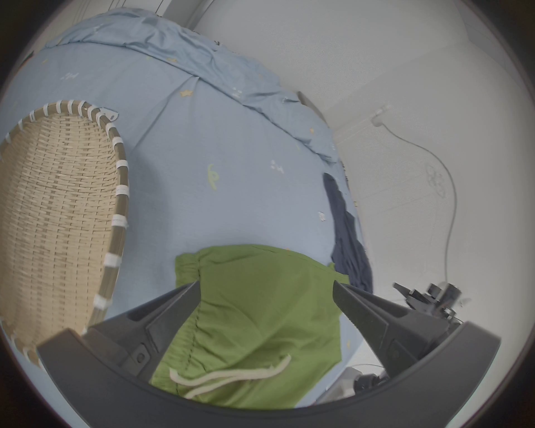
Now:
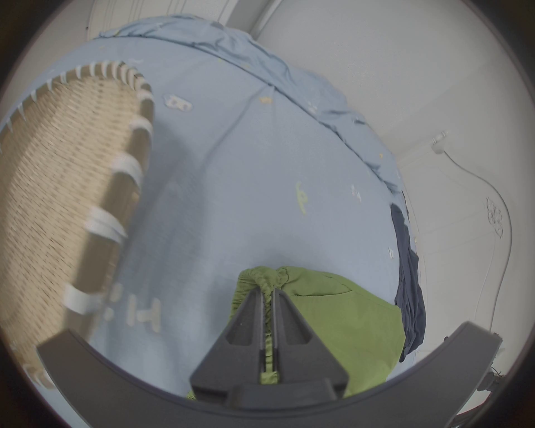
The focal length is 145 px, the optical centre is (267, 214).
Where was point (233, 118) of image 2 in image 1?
[152, 119]
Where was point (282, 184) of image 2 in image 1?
[194, 168]
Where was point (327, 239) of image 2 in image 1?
[240, 209]
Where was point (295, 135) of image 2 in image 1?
[212, 123]
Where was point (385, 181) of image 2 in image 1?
[318, 153]
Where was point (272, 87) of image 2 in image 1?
[197, 78]
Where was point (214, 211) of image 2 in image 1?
[138, 199]
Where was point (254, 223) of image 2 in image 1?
[170, 203]
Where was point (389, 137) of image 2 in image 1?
[332, 113]
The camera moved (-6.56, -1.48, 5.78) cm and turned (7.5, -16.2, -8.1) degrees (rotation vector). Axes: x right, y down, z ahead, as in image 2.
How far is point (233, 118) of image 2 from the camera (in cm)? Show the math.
Match in image 1: (152, 119)
Lens distortion: too large to triangulate
Depth ~ 19.7 cm
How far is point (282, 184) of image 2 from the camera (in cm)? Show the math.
Match in image 1: (194, 168)
Lens distortion: too large to triangulate
Depth ~ 19.9 cm
